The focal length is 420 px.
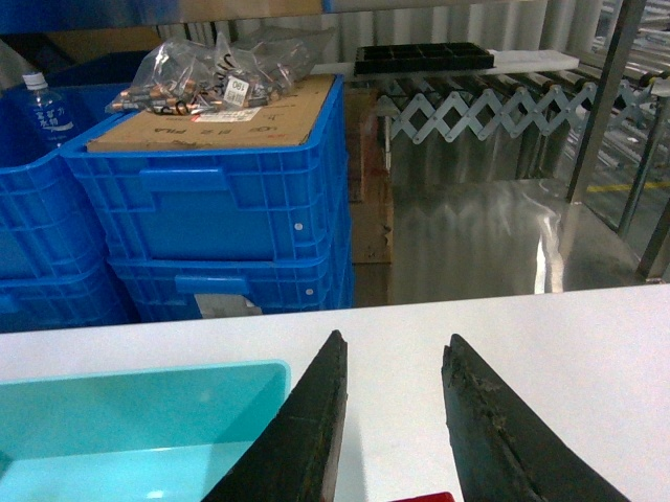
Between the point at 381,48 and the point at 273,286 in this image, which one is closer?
the point at 273,286

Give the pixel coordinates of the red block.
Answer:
(427, 500)

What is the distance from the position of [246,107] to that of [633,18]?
980 mm

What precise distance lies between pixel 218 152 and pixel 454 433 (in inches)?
18.17

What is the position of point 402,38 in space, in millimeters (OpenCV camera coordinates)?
(262, -972, 1802)

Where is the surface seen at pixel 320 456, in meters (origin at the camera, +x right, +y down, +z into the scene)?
(-0.003, 0.031, 0.066)

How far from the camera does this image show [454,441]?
0.09 m

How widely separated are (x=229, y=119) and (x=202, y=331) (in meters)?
0.33

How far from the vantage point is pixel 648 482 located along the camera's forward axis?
35.9 centimetres

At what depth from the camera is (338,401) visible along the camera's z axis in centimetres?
8.0

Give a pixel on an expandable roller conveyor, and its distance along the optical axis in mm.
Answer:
[493,104], 1355 mm

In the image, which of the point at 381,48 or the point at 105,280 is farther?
the point at 381,48

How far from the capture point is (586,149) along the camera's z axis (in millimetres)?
1177

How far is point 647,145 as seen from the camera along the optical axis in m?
1.43

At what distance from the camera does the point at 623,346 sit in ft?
1.58

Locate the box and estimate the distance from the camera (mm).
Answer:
[157, 404], 362 mm

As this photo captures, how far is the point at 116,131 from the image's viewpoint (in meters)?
0.57

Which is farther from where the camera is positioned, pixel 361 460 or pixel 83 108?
pixel 83 108

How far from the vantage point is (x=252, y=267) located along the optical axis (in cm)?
56.8

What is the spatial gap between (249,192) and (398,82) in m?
1.14
